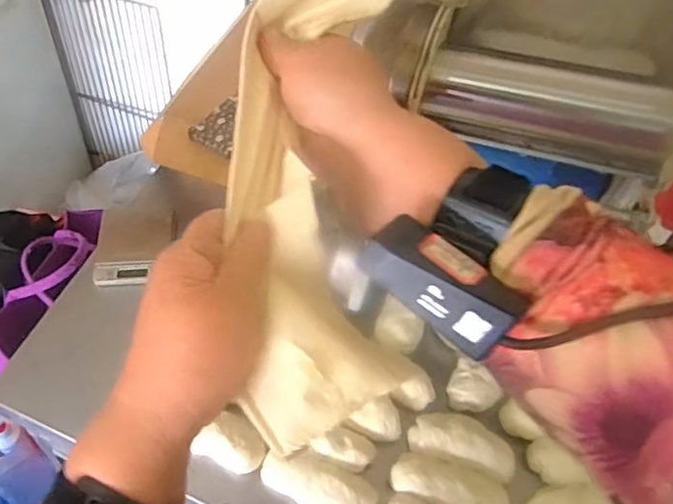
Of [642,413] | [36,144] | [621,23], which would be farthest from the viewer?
[36,144]

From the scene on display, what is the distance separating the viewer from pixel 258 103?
34.7 cm

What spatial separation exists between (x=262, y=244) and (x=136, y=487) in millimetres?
129

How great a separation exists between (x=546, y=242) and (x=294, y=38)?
20.4 cm

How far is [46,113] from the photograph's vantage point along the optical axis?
1286mm

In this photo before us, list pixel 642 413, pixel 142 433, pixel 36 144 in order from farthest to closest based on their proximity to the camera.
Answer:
1. pixel 36 144
2. pixel 642 413
3. pixel 142 433

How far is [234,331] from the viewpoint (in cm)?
26.4

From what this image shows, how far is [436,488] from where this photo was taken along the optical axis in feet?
1.904

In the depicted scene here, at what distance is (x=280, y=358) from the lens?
26.9 cm

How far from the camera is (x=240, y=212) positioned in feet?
0.980

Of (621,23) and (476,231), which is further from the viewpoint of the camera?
(621,23)

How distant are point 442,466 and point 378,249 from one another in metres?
0.405

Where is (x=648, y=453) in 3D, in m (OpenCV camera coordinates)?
(0.121, 0.082, 0.267)

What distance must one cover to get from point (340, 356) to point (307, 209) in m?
0.073

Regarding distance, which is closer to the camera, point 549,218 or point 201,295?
point 201,295

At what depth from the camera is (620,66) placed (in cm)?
55.8

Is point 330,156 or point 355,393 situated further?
point 330,156

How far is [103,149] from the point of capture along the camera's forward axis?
1.473 m

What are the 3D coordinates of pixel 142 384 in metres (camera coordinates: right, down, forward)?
(-0.085, 0.058, 0.247)

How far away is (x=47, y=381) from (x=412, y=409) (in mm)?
435

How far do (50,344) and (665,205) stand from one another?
634mm

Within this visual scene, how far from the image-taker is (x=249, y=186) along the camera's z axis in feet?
1.020

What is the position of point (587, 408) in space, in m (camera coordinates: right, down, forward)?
(0.104, 0.068, 0.280)
